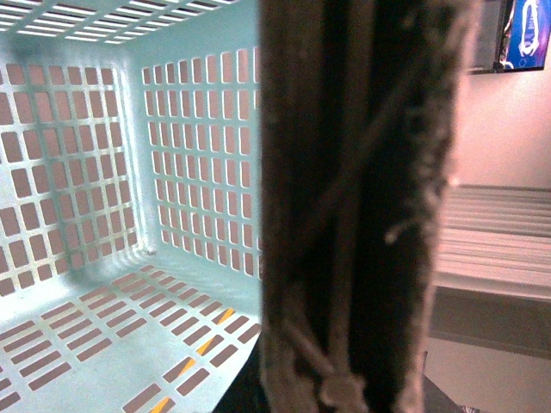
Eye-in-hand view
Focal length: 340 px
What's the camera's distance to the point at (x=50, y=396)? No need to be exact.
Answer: About 0.22 m
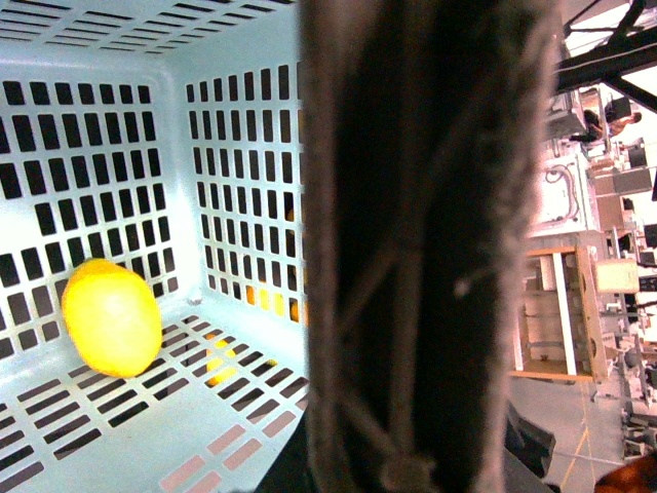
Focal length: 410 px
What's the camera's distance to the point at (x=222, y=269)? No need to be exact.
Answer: About 0.35 m
